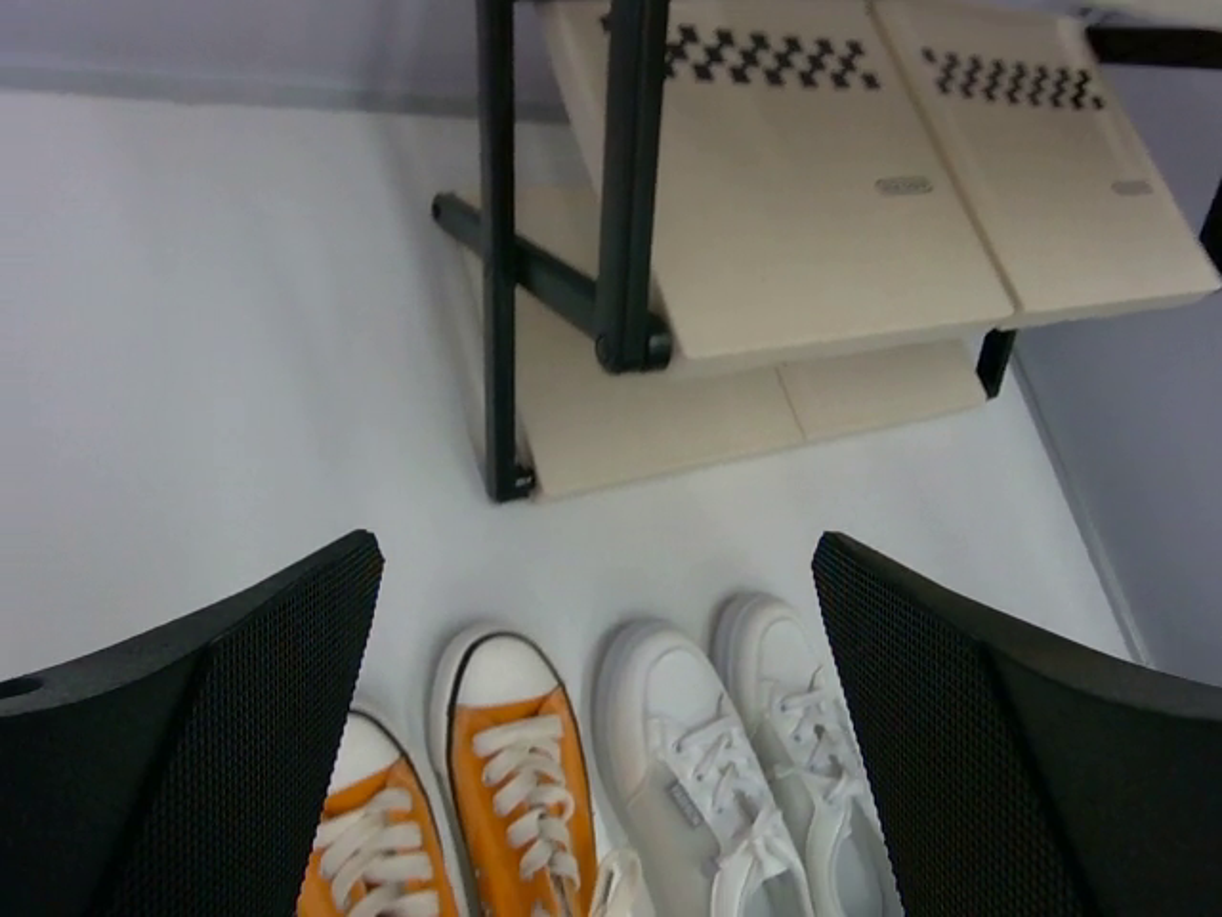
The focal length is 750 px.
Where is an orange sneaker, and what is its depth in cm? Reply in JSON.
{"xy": [503, 730], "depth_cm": 41.4}
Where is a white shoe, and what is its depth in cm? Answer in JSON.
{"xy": [770, 660], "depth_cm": 50.4}
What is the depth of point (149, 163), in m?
0.499
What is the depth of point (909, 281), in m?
0.396
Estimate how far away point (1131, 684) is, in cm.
7.4
